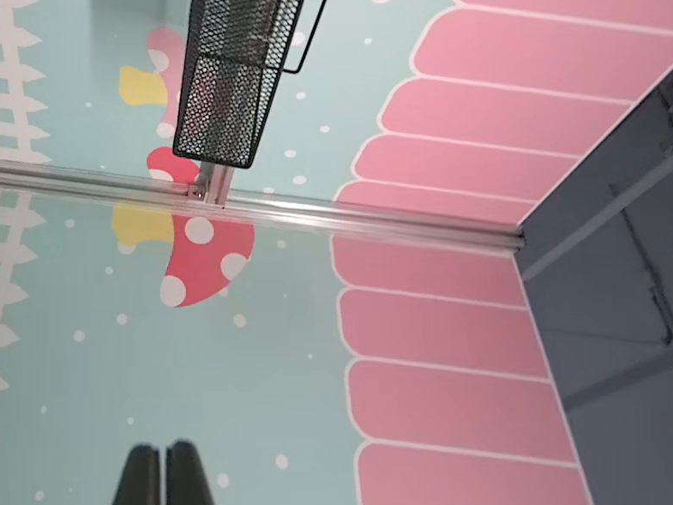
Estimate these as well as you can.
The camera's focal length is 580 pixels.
(1) Is it the case that point x=141, y=191 lies farther from the camera than point x=110, y=72?
Solution: yes
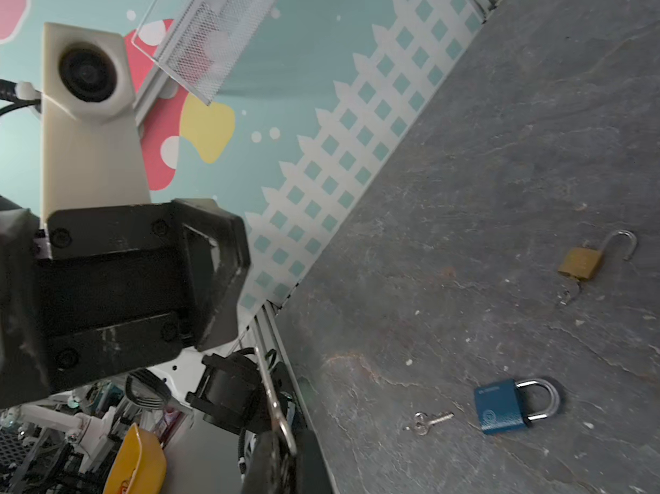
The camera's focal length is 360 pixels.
(2) Is it the case that point x=440, y=319 lies farther from the camera than point x=309, y=423?
Solution: no
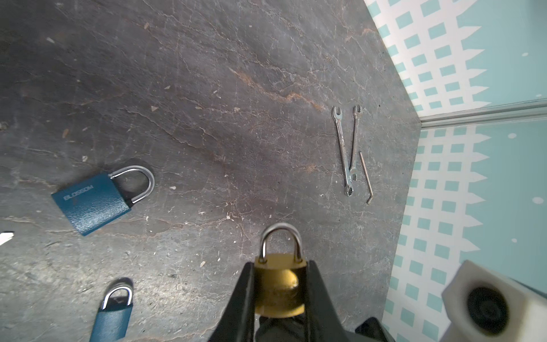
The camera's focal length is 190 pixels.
(3) Is it the case that point x=297, y=174 lies farther from the camera than point x=374, y=87?
Solution: no
